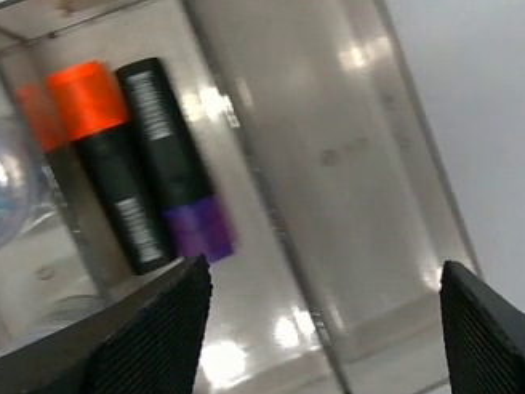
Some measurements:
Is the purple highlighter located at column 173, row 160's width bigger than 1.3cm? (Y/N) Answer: Y
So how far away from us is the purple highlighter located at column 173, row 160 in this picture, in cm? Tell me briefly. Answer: Somewhere near 30cm.
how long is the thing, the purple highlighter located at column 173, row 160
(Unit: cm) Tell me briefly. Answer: About 10cm.
